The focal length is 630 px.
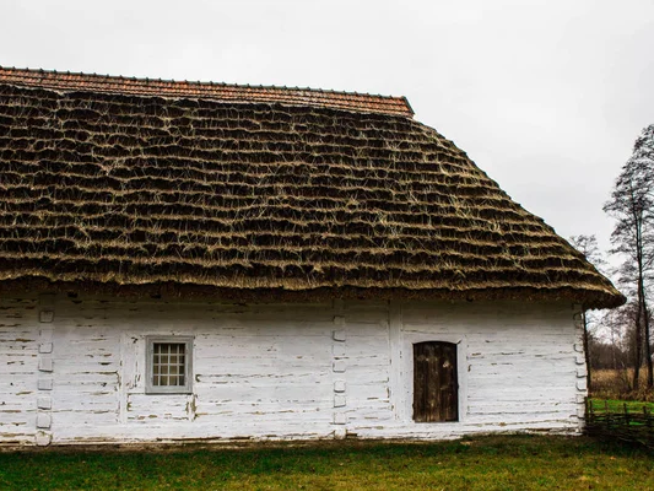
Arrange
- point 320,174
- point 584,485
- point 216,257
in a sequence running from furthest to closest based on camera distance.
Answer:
point 320,174 > point 216,257 > point 584,485

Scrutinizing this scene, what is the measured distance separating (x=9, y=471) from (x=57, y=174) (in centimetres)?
462

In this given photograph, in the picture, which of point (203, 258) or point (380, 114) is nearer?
point (203, 258)

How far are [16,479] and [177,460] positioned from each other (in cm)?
207

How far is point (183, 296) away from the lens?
31.1ft

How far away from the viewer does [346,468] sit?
858 centimetres

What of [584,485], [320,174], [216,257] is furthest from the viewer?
[320,174]

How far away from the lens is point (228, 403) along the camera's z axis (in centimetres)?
985

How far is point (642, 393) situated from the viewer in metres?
24.1

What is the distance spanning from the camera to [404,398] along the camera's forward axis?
10.4 meters

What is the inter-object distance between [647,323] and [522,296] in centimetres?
2043

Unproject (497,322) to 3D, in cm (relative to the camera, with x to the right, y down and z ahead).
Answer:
(292, 131, 1085)

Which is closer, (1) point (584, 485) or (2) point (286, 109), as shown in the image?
(1) point (584, 485)

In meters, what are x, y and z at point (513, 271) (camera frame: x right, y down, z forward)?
(3.04, 0.43, 10.32)

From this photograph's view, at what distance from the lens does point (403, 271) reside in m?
9.95

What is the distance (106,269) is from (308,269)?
298 cm

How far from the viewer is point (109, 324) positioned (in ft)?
31.8

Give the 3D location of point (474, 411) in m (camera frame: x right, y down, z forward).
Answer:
(2.46, 2.78, 10.56)

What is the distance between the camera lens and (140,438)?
950 centimetres

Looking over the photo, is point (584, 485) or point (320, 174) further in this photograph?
point (320, 174)

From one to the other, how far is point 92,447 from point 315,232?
4.71 m

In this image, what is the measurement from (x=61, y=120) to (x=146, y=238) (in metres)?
3.44

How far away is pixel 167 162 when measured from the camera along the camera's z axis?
1086 centimetres
